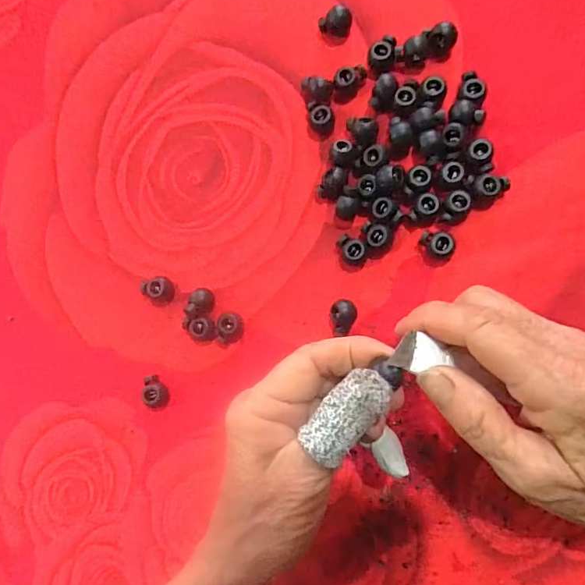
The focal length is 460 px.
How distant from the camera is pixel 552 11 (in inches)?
10.57

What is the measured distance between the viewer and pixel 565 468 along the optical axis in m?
0.170

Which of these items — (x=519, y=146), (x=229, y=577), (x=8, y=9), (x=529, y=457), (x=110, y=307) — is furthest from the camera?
(x=8, y=9)

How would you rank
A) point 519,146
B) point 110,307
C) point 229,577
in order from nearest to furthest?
point 229,577 → point 519,146 → point 110,307

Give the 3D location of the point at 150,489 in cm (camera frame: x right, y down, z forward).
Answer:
(-8.6, 12.0, 27.5)

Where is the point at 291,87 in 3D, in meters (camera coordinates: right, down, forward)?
(-0.001, -0.127, 0.289)

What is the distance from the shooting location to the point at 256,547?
0.633ft

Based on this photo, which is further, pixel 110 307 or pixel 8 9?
pixel 8 9

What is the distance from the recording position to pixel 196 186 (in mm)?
292

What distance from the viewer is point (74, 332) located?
293mm

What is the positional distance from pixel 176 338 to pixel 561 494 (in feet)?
0.690

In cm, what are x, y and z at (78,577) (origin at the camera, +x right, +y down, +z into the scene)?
(-13.0, 17.3, 27.3)

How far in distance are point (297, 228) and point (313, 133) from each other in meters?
0.059

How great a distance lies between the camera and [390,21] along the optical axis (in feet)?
0.920

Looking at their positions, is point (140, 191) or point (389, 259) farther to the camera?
point (140, 191)

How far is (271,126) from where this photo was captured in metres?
0.289

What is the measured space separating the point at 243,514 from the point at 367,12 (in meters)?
0.286

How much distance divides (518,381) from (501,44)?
0.667ft

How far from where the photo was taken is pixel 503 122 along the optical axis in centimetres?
26.7

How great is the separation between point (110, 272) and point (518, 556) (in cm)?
28.2

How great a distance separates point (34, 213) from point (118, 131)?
78 millimetres

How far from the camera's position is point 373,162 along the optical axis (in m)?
0.265

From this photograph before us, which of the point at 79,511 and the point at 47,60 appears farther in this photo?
the point at 47,60
